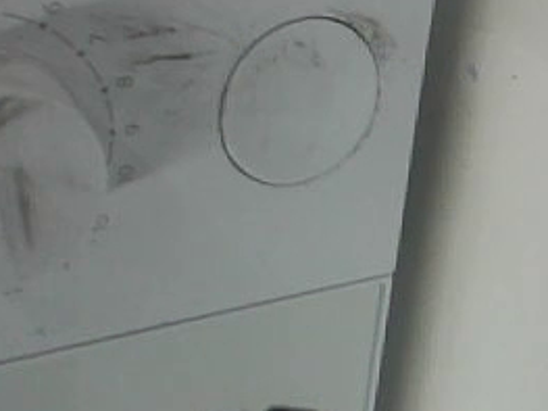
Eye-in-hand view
- Is pixel column 353, row 405 in excess of 15 cm from the lens?
- yes
- Please give distance of pixel column 90, row 42 from pixel column 353, row 405. In centimetres, please. Roughly is fine.
- 12 cm
- What is the depth value of pixel column 494, row 247 (centimetres)? Roughly is fine.
- 23 cm
- Let me know the depth of pixel column 469, row 99. In centimetres, please. Roughly is fine.
- 23 cm
- Depth to pixel column 90, row 42, please. In centimetres, please. Roughly is fine.
- 18 cm
- Tell me how far into the scene pixel column 476, row 320 sits, measured from the camera. In centimetres, please. Roughly is fine.
- 24 cm
- How far away does pixel column 15, row 40 sit from the point where this was shot (centimetres)? Roughly is fine.
- 17 cm
- How far is pixel column 494, row 247 from pixel column 469, row 99 (centimetres)? Roughly is fine.
- 3 cm
